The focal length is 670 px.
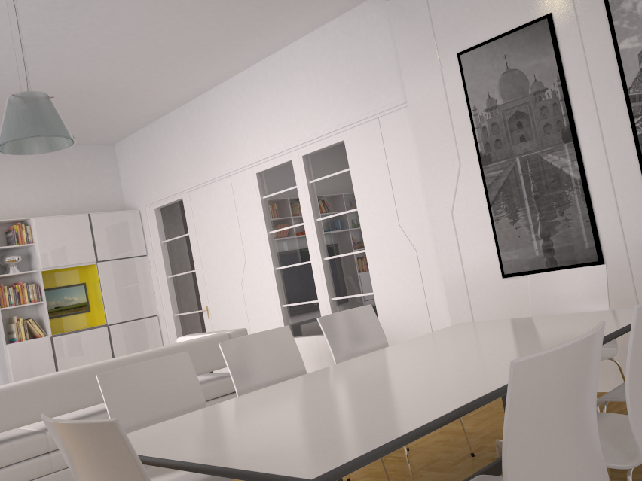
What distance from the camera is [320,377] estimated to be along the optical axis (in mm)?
2991

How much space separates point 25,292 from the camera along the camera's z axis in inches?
314

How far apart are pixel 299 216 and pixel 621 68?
11.5ft

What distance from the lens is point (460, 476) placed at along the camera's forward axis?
351 centimetres

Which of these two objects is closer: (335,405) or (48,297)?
(335,405)

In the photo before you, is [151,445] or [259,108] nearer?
[151,445]

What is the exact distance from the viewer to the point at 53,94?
6.88 meters

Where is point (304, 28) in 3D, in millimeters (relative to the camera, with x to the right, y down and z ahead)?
(-163, -2034, 6402)

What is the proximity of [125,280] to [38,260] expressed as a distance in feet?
3.82

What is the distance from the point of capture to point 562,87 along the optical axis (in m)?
4.65

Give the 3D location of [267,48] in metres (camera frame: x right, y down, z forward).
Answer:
(-0.54, -1.95, 6.75)

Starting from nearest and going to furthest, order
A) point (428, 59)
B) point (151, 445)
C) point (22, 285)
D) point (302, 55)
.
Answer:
1. point (151, 445)
2. point (428, 59)
3. point (302, 55)
4. point (22, 285)

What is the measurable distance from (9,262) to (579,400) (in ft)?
24.9

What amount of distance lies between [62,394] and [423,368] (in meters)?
2.61

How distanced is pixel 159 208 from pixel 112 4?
411 cm

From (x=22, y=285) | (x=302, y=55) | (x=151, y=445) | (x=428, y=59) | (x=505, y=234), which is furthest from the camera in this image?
(x=22, y=285)

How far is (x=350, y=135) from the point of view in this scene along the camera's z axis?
6299 millimetres

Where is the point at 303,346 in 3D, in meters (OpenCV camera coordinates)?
(-0.19, 1.12, 7.07)

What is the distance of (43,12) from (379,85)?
283 cm

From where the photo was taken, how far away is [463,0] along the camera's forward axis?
5137 millimetres

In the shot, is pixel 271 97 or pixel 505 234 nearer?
pixel 505 234

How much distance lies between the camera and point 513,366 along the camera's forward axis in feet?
4.72

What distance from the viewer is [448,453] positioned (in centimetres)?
394
